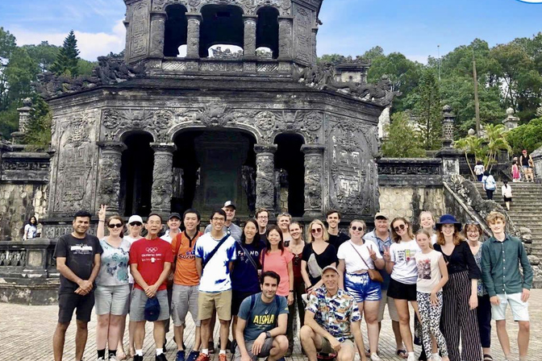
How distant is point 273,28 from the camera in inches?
732

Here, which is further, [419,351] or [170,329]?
[170,329]

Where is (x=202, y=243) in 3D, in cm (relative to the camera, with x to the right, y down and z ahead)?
(-89, 82, 579)

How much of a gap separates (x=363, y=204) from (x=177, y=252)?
952cm

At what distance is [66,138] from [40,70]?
190ft

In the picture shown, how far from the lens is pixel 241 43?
1980cm

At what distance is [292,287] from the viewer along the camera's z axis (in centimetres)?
582

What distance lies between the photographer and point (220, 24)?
1833 cm

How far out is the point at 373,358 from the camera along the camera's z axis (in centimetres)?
576

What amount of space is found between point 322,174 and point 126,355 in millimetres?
9026

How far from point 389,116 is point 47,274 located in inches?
1676

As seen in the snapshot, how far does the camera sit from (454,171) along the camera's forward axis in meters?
19.3

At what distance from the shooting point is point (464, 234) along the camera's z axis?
6.12 m

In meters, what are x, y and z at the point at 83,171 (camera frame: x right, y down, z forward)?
(-5.93, -0.29, 14.21)

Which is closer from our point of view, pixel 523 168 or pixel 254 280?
pixel 254 280

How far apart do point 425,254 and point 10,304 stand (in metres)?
10.3

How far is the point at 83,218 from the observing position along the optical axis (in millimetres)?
5423

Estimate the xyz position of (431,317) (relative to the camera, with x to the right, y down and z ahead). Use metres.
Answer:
(2.01, 1.71, 5.51)

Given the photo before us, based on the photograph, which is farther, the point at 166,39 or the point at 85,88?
the point at 166,39

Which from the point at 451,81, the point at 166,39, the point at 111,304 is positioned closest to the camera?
the point at 111,304

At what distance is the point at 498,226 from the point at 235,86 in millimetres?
10299

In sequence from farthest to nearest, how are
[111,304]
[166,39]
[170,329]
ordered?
1. [166,39]
2. [170,329]
3. [111,304]

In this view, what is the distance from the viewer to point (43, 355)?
6201mm
